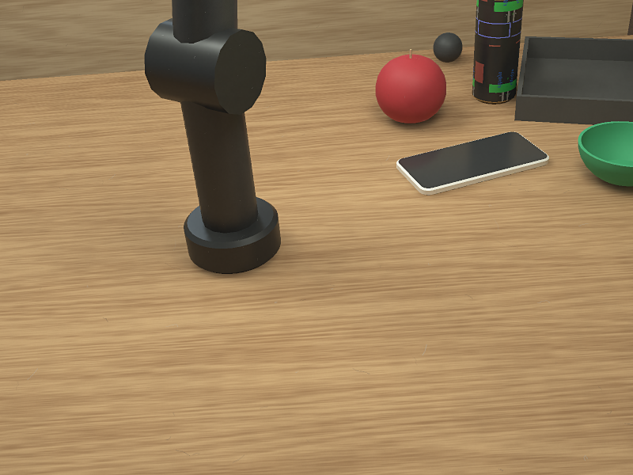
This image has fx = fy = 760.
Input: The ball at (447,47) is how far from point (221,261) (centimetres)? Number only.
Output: 51.4
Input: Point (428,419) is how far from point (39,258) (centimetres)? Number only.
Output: 40.9
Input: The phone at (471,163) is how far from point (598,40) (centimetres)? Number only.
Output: 33.7
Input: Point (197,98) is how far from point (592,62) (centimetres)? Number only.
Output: 62.9
